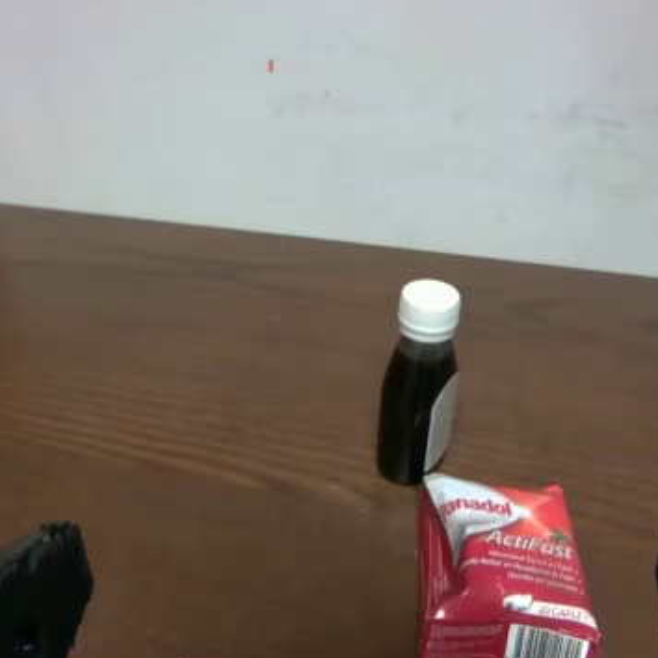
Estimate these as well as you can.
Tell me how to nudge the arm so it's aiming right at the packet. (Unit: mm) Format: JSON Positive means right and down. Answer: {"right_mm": 59, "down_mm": 127}
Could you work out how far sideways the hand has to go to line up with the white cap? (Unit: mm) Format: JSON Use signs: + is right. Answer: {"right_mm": 36}
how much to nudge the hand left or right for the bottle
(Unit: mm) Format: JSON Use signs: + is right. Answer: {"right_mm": 31}
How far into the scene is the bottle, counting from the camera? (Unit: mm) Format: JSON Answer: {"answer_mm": 311}
